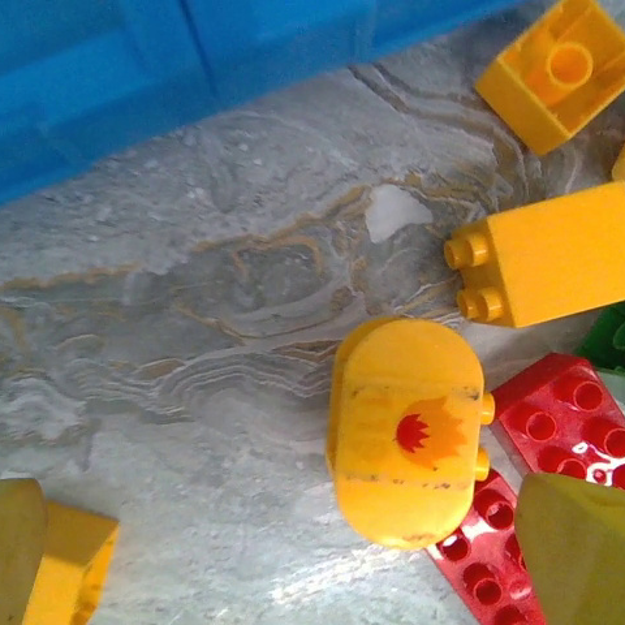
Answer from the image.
If the image is rotated 180 degrees, which side of the rounded yellow lego @ 408,431 does the small yellow lego @ 70,573 end up on: right or left? Format: JSON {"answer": "right"}
With zero at the image's left edge, would a horizontal ruler reading at the small yellow lego @ 70,573 exceed one at the rounded yellow lego @ 408,431? Format: JSON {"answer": "no"}
